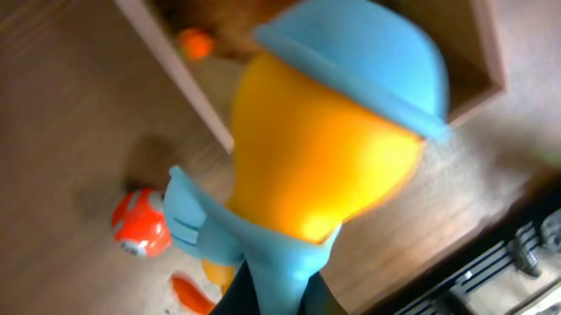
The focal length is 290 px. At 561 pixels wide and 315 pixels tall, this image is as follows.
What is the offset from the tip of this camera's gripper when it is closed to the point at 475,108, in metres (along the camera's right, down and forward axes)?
(0.141, -0.070, 0.109)

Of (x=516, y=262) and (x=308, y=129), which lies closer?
(x=308, y=129)

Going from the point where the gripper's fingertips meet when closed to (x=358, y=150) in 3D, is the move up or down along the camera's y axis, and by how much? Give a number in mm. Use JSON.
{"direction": "up", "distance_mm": 36}

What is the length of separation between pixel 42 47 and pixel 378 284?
0.45 meters

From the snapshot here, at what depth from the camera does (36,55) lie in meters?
0.23

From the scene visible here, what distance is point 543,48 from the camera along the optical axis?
1.017 feet

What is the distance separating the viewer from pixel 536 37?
304 millimetres

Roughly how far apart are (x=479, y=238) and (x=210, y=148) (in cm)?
38.8

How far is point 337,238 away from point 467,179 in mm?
180

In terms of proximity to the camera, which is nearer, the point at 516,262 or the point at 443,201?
the point at 443,201

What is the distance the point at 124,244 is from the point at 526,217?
50.5 centimetres

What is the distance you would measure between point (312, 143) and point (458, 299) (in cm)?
47.3

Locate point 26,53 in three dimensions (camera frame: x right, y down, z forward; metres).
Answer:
(-0.206, -0.085, 0.228)

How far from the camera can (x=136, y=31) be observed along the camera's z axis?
23.7 cm

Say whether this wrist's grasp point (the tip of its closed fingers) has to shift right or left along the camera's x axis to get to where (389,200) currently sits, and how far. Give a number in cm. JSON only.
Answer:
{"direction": "right", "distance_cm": 13.1}

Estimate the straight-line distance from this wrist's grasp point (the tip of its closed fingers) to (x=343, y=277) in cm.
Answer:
31.5

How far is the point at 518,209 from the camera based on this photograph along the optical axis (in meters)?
0.39

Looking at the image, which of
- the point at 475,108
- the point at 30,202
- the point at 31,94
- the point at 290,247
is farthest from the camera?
the point at 30,202

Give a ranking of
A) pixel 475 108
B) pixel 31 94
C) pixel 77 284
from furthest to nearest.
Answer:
1. pixel 77 284
2. pixel 31 94
3. pixel 475 108

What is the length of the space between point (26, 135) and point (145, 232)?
13.8 cm

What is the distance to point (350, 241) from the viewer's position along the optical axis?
354 millimetres

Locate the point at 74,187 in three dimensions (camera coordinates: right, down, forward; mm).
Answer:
(-199, 28, 271)

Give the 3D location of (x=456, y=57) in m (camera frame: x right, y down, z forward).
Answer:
(0.126, -0.073, 0.204)

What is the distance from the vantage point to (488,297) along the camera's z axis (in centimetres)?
43.1

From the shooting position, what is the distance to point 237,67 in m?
0.25

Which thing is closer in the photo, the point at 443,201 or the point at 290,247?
the point at 290,247

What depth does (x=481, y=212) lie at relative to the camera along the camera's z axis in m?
0.38
